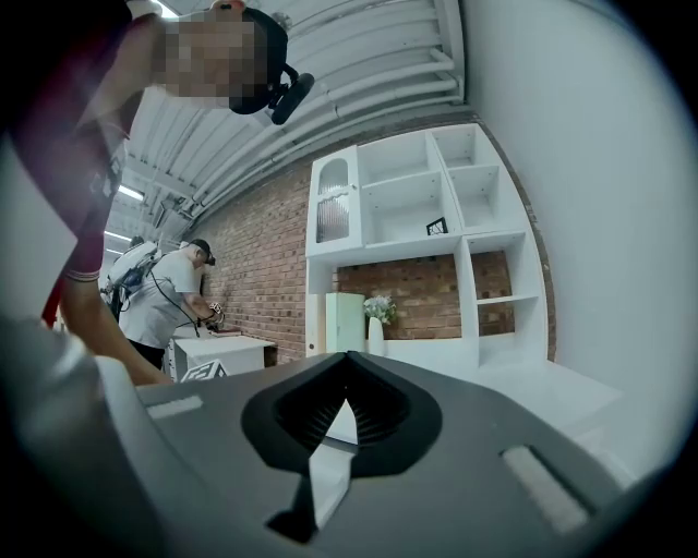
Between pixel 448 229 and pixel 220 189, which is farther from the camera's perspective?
pixel 220 189

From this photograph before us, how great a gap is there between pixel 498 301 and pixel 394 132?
57.61 inches

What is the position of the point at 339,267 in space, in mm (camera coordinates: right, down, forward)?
(-69, -44, 1061)

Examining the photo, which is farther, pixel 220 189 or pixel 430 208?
pixel 220 189

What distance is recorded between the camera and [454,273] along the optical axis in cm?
79.4

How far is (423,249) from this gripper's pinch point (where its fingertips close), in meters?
0.71

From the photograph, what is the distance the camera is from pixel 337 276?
3.467 ft

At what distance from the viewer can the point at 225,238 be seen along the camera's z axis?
5.959 ft

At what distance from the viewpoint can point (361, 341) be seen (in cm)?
79.4

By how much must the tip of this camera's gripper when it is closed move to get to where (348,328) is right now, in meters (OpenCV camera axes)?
(-0.002, 0.192, 0.613)

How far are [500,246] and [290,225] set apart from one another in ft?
4.73

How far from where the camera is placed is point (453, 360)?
636 mm

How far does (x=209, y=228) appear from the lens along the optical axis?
2.13m

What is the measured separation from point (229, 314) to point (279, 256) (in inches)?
36.20

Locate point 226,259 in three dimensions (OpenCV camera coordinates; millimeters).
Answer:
(-1486, -172, 1701)

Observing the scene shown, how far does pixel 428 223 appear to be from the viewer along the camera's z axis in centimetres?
83.1

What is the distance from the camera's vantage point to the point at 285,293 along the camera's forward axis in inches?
48.25

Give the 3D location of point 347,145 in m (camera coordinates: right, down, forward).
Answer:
(-0.028, -1.178, 1.282)

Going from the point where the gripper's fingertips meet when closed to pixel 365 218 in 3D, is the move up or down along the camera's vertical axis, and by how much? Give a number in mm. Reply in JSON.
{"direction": "up", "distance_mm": 324}

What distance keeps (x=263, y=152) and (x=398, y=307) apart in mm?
1890

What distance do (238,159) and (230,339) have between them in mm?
1786

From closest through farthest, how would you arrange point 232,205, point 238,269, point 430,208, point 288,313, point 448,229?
point 448,229 → point 430,208 → point 288,313 → point 238,269 → point 232,205

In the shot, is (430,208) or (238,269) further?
(238,269)

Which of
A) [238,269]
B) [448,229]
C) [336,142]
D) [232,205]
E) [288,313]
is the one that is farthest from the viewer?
[232,205]

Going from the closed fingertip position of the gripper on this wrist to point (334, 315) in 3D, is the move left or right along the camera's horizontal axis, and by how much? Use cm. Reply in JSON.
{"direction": "left", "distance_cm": 6.0}

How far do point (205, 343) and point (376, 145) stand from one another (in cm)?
167.8

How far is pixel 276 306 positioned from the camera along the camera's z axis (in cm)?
123.7
